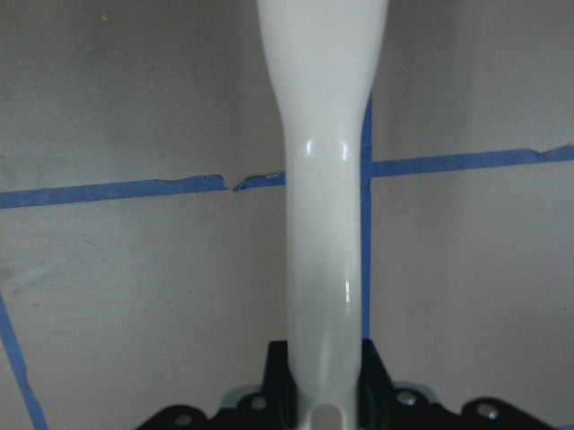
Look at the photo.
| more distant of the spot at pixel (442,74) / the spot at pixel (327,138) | The spot at pixel (442,74). |
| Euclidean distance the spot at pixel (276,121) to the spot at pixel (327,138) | 11 centimeters. |
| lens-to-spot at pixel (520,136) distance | 25 centimeters. |
